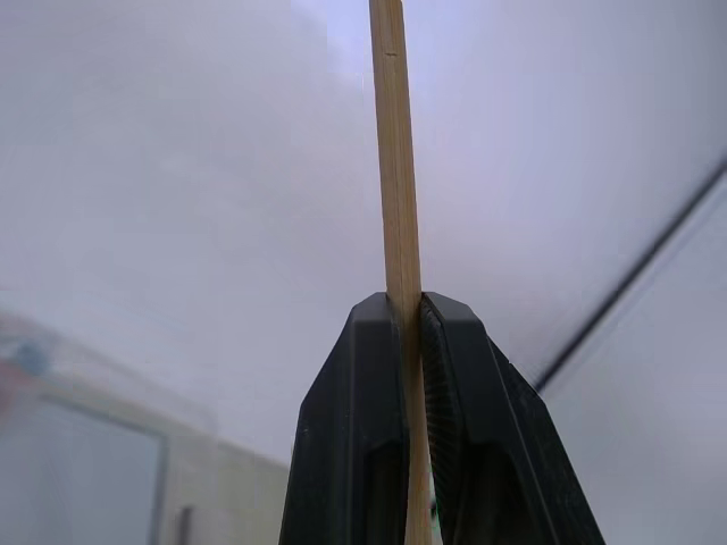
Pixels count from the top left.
Query: Tell me how far into the scene the surface at column 158, row 492 sits, measured from the camera. Give it in millimetres.
Result: Approx. 446 mm.
Query: Let me know the depth of the surface at column 449, row 517. Give it in millimetres.
Result: Approx. 70 mm.
Query: What is the distance between the camera and the surface at column 410, row 394 (millimetres)?
Result: Approx. 95 mm.
